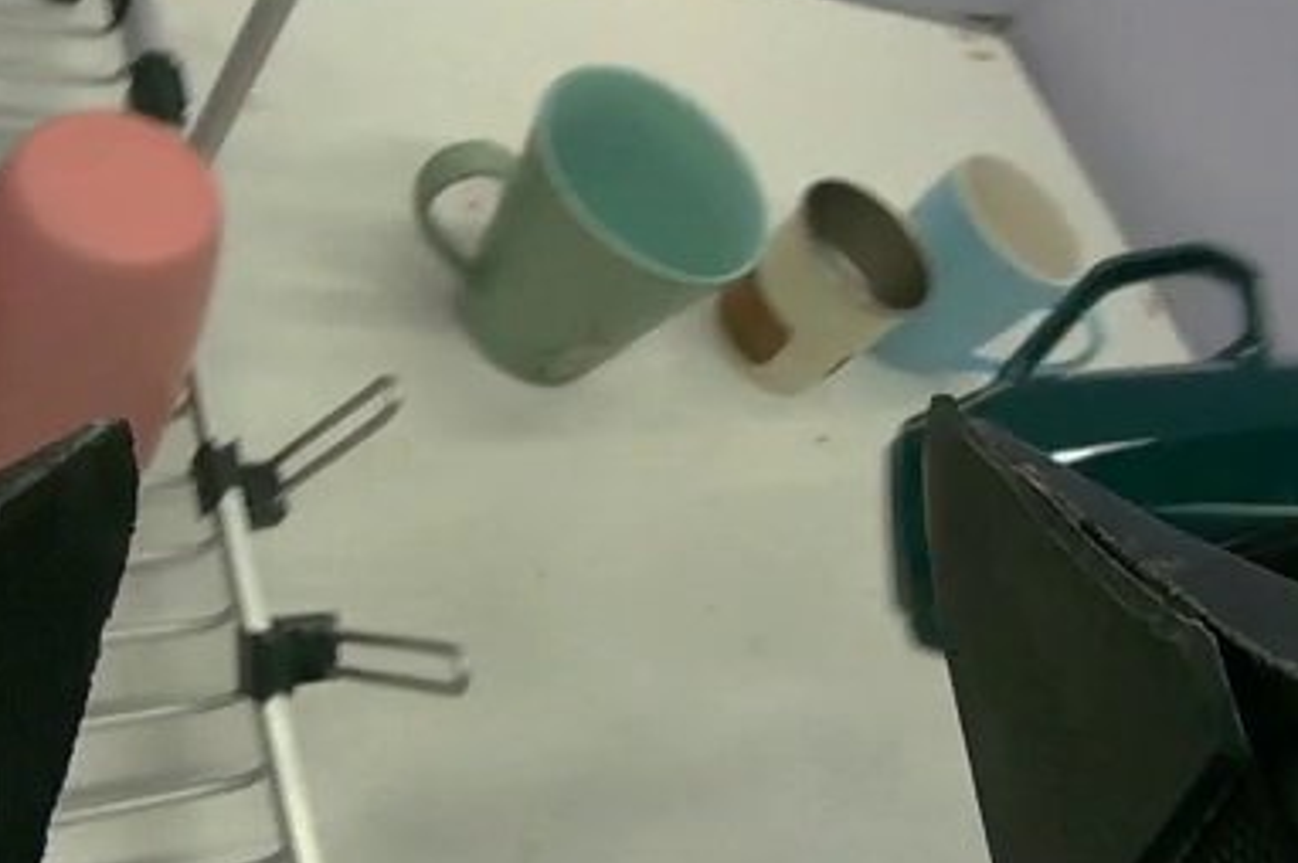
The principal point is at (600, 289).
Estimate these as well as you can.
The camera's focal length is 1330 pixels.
Operator: Roughly where is the mug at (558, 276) relative to the camera, in m? Use x right, y down, z forward for the axes and give x, y, z.
Robot: -0.015, -0.005, 0.509
Operator: in camera coordinates (x right, y down, z forward), what is the position of the light blue cup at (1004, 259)? use m.
Robot: 0.193, -0.014, 0.630
